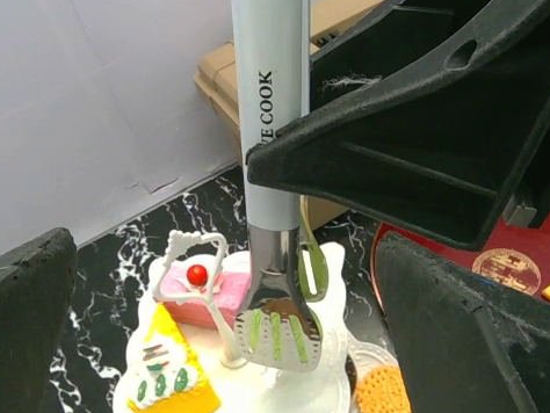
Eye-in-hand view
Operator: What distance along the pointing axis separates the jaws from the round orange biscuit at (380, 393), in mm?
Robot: 38mm.
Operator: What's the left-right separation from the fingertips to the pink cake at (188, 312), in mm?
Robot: 27mm to the left.
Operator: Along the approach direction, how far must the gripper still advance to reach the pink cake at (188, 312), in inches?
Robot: 2.5in.
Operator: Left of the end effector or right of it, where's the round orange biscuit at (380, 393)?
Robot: Right.
